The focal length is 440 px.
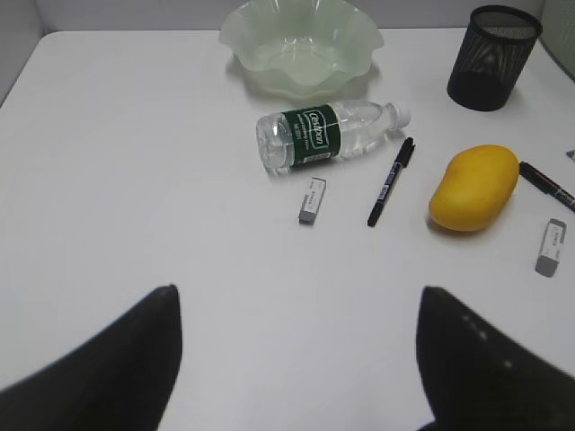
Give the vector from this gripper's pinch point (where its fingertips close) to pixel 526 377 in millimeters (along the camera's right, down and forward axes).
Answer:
(38, -1, -45)

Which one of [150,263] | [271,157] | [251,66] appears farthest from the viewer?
[251,66]

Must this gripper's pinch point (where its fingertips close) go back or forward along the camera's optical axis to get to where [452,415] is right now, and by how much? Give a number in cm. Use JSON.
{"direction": "back", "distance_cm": 2.3}

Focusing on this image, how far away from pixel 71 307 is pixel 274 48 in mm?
437

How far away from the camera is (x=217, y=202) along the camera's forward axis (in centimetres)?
45.4

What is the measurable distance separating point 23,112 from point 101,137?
11.2cm

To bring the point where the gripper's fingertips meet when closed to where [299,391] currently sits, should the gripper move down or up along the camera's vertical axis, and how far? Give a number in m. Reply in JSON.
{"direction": "down", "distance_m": 0.113}

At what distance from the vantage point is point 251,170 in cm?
48.7

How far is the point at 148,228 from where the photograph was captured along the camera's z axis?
0.43 metres

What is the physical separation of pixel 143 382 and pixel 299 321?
28.6cm

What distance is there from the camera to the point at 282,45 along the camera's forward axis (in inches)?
25.37

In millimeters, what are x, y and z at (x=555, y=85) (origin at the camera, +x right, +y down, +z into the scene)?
(367, -156, 612)

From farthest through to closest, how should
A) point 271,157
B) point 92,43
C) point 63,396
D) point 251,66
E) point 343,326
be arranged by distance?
point 92,43 → point 251,66 → point 271,157 → point 343,326 → point 63,396

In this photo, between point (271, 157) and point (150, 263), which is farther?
point (271, 157)

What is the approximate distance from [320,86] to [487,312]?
32.6cm

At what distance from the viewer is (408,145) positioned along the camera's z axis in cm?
50.6

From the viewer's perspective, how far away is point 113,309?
373 millimetres

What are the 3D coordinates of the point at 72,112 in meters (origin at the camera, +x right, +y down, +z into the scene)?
(-0.263, -0.106, 0.543)

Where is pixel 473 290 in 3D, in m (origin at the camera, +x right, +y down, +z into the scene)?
(0.165, 0.081, 0.396)

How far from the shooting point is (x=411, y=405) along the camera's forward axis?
0.33 m

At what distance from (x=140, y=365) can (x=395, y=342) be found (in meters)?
0.30

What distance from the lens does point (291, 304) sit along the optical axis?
381 mm

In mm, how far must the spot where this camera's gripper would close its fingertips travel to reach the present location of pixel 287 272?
283

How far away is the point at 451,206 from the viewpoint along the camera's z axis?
410mm

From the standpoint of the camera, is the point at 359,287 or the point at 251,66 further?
the point at 251,66

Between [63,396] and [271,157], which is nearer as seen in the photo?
[63,396]

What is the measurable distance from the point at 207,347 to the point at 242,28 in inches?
16.69
